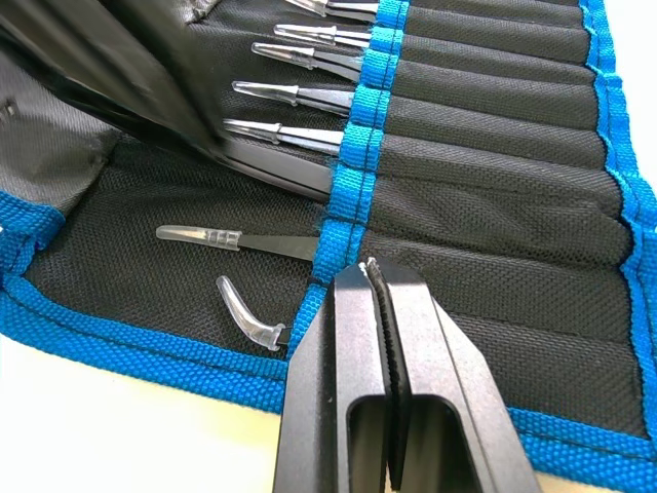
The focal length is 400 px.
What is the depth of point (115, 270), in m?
0.112
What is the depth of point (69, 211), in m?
0.122
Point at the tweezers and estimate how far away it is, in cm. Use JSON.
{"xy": [336, 102], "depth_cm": 14.7}
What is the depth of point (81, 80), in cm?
10.3
